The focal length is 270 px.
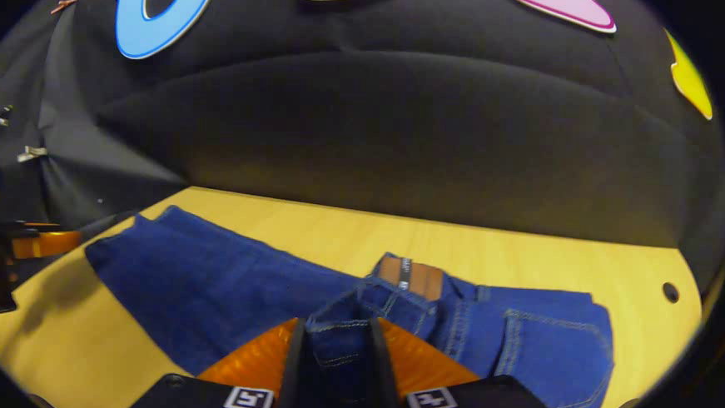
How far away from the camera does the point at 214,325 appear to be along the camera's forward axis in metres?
0.193

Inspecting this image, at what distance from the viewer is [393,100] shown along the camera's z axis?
285mm

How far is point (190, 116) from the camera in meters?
0.355

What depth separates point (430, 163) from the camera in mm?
326

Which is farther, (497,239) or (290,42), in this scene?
(497,239)

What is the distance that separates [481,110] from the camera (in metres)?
0.267

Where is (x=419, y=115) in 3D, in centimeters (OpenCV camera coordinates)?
(6.8, -11.6, 29.0)

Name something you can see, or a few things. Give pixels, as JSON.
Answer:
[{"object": "wooden bench", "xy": [60, 355]}, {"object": "jeans", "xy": [226, 296]}]

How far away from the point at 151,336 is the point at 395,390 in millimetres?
248

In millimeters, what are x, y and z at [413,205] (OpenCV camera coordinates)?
(72, 2, 374)

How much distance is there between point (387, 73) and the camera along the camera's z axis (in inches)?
10.47

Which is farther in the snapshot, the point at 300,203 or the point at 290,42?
the point at 300,203

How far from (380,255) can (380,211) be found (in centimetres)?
10.1

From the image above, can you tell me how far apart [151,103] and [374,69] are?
0.414 meters

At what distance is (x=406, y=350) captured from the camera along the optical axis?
0.331 ft

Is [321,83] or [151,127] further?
[151,127]

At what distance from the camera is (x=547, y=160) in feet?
0.910

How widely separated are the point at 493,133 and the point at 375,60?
0.537 feet
